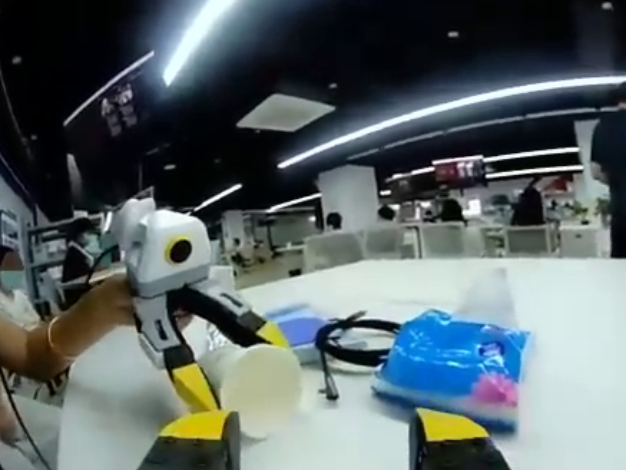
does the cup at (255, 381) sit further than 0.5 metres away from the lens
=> no
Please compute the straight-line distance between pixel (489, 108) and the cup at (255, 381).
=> They're about 5.30 metres apart.
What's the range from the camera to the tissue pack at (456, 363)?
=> 0.18 metres from the camera.
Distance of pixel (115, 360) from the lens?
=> It's about 0.40 metres away.
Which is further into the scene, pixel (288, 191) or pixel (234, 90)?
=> Pixel (288, 191), it's more distant.
